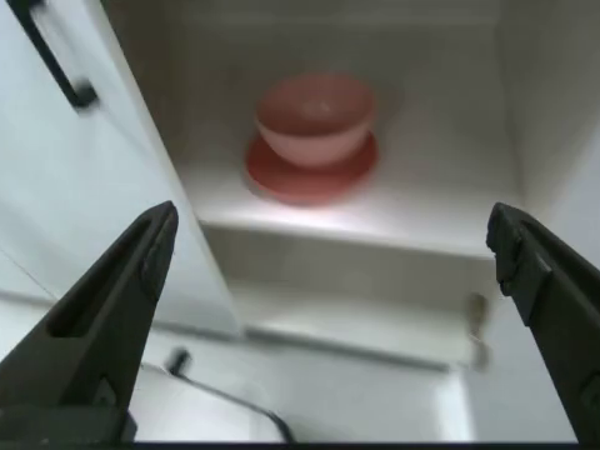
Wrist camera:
Prompt: Is it the case that the spot at (529, 98) is closer to the camera than the spot at (249, 116)? Reply YES or NO.
Response: YES

Prompt: Is it the case that the spot at (231, 80) is closer to the camera than the spot at (3, 78)? Reply YES or NO.
Response: NO

Prompt: How far back from the lens is the spot at (269, 330)?
Response: 70.5 cm

Prompt: Quick one: depth of the spot at (208, 380)?
Response: 77.2 cm

Prompt: What's the distance from my viewpoint to the spot at (8, 284)?
Response: 79.2 cm

Prompt: Can you estimate how far the spot at (231, 80) is from the spot at (8, 284)?
Response: 58.8 cm

Prompt: Judging from the image, how far is the spot at (208, 380) from the spot at (3, 78)?
Response: 59.7 cm

